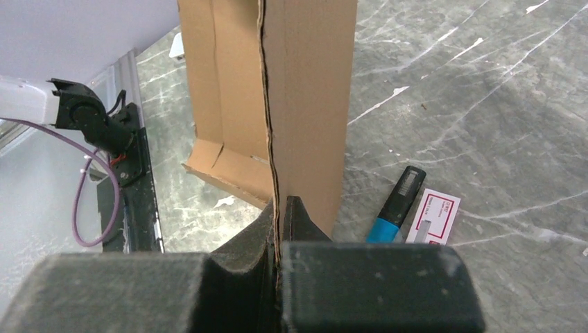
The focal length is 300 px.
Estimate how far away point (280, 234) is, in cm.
9.5
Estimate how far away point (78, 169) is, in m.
0.629
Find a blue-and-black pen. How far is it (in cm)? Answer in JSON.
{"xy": [392, 214], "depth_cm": 33.4}
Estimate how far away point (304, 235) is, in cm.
9.1
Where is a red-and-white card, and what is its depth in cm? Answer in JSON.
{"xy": [437, 205], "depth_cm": 32.2}
